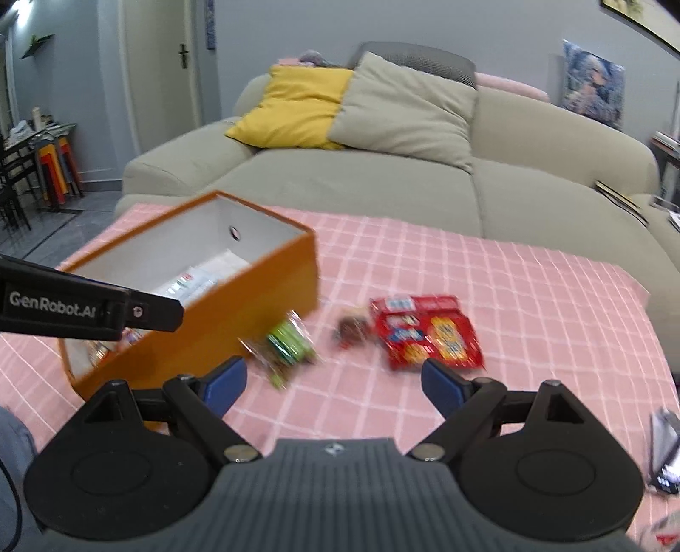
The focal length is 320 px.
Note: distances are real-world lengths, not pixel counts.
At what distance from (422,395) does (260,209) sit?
0.983 ft

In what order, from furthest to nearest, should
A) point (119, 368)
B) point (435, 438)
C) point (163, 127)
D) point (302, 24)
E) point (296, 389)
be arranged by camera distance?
1. point (163, 127)
2. point (302, 24)
3. point (296, 389)
4. point (119, 368)
5. point (435, 438)

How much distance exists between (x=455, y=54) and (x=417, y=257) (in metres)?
1.06

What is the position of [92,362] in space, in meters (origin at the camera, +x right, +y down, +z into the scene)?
(-0.298, 0.093, 0.299)

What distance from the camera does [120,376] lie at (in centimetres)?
21.7

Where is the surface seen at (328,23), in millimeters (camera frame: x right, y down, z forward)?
(-30, -1168, 1045)

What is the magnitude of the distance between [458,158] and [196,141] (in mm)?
846

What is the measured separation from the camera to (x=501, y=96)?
3.071ft

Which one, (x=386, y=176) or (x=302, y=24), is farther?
(x=302, y=24)

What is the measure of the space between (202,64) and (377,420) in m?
3.12

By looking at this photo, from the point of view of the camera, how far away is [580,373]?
31.3 cm

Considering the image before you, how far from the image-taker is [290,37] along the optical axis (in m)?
1.13

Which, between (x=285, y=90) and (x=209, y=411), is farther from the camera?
(x=285, y=90)

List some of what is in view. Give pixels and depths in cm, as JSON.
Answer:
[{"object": "green packet", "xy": [287, 344], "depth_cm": 31.8}, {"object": "box", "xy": [213, 314], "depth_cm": 27.8}, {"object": "red packets", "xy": [425, 331], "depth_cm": 35.3}]

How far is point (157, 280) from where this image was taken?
430 millimetres

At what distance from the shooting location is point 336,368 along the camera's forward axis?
1.127ft

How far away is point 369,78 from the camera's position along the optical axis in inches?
35.17

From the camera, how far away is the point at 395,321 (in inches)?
14.68
